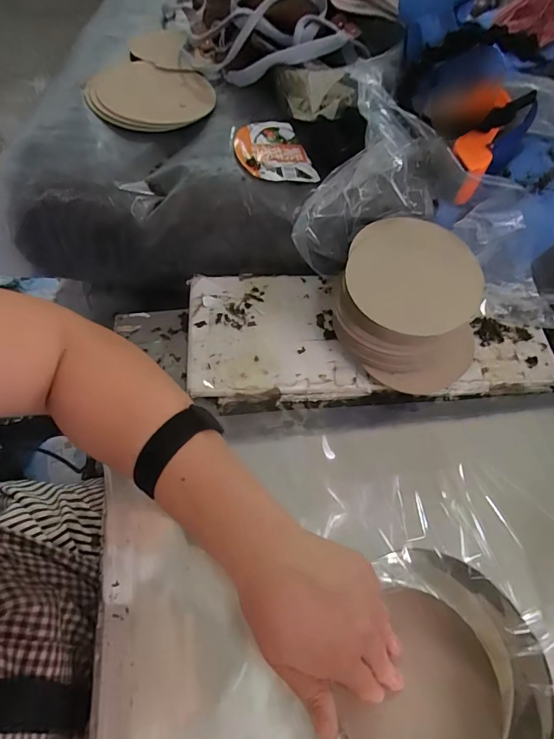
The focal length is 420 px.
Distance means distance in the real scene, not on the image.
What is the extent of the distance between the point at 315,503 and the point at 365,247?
279mm

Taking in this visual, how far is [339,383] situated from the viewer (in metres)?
0.498

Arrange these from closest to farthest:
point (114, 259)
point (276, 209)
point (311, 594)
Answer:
point (311, 594) → point (276, 209) → point (114, 259)

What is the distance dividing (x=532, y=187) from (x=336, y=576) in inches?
20.38

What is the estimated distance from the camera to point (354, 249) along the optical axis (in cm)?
46.7

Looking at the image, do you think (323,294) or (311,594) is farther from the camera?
(323,294)

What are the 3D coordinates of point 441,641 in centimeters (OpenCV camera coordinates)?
(14.5, 23.9, 37.3)

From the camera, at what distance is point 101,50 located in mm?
672

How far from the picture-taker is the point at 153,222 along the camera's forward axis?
1.738ft

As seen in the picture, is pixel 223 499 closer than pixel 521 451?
Yes

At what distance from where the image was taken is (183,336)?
0.541 m

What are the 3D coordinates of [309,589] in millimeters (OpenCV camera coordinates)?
(23, 151, 291)

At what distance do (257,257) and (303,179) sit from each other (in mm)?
111

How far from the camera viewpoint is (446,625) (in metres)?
0.380

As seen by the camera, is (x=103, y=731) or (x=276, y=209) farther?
(x=276, y=209)

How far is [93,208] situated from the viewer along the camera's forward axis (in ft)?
1.703

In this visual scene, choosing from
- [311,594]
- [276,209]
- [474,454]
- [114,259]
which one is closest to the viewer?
[311,594]

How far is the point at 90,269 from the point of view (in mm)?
583

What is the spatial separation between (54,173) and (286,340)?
1.144ft

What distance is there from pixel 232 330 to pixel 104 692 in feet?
1.213

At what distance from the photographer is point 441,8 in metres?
0.526

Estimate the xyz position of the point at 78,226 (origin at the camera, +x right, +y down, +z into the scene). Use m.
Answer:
(-0.246, -0.178, 0.526)

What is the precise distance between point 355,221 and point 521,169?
0.774 feet
